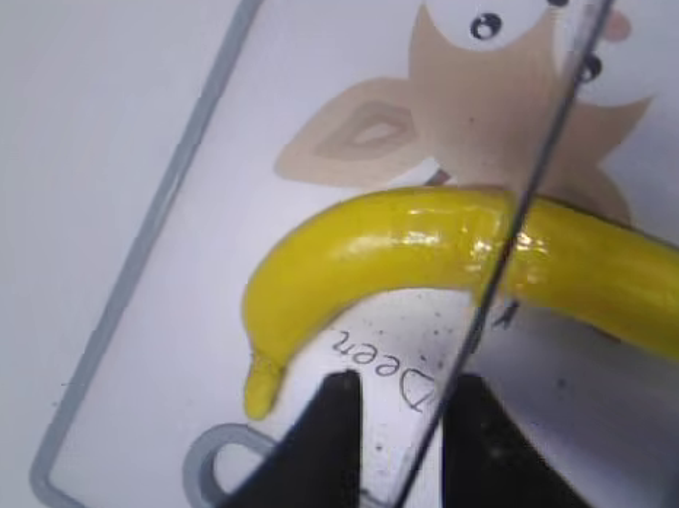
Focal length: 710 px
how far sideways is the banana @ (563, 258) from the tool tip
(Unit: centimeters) Right 5.0 centimeters
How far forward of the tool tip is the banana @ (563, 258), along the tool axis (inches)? Approximately 4.0 inches
